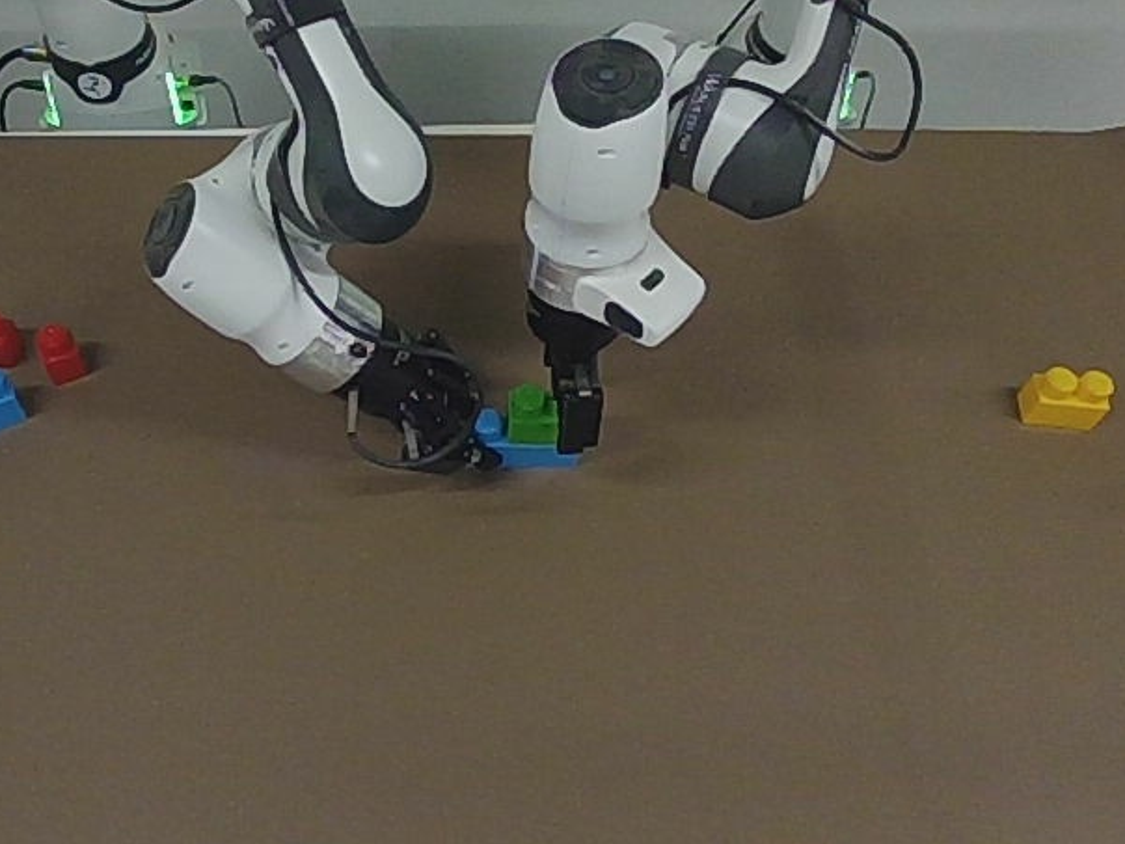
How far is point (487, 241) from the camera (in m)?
1.161
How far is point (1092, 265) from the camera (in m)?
1.143
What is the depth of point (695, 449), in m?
1.020
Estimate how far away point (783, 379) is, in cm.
106.7
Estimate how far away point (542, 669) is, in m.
0.898
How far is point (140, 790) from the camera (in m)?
0.841
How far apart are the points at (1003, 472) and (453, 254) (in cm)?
54.3
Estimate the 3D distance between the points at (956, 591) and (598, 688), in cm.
31.0
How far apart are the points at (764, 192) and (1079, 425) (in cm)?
48.3
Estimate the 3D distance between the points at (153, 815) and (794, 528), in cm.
55.9
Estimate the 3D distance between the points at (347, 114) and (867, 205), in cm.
64.7
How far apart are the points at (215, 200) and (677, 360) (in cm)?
48.0
